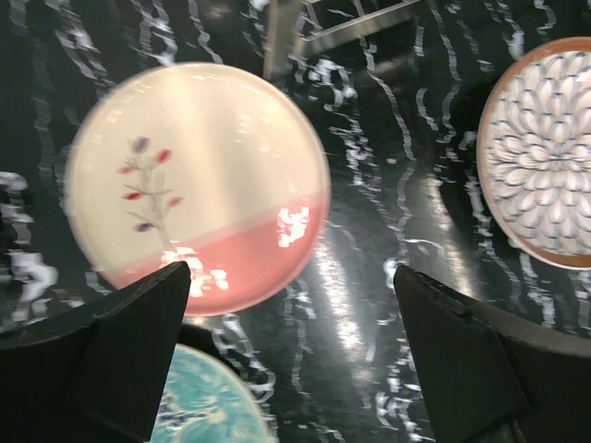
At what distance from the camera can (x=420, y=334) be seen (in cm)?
12.0

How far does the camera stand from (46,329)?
7.5 centimetres

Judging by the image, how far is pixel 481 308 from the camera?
0.310ft

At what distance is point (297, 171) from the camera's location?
0.314 metres

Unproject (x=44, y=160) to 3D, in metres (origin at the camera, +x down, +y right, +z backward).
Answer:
(-0.054, -0.209, -0.295)

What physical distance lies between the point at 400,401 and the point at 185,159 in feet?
0.975

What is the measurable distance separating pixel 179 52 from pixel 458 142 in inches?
10.44

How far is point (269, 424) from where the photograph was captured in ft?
1.067

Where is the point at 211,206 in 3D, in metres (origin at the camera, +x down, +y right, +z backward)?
(-0.016, -0.072, -0.308)

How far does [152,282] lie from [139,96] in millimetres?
234

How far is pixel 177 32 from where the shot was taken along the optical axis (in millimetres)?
305

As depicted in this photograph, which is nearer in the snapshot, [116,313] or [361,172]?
[116,313]

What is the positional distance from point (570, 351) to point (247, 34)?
327 millimetres

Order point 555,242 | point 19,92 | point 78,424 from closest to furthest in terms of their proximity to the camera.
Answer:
1. point 78,424
2. point 19,92
3. point 555,242

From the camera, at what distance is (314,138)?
1.011 feet

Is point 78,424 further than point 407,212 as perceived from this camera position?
No

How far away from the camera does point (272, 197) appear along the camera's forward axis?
12.38 inches

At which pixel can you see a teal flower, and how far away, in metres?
[208, 406], 0.303 metres

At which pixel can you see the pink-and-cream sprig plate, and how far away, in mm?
(194, 185), 305 mm
